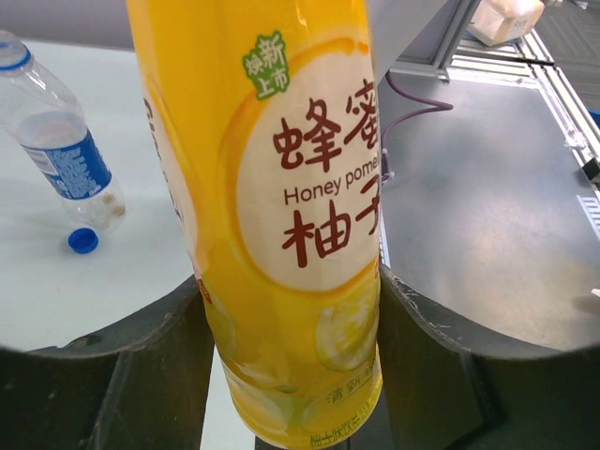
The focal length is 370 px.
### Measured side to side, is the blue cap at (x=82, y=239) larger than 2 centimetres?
Yep

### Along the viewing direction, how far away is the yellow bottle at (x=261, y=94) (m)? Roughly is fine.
0.08 metres

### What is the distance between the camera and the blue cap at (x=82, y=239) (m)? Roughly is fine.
0.43 metres

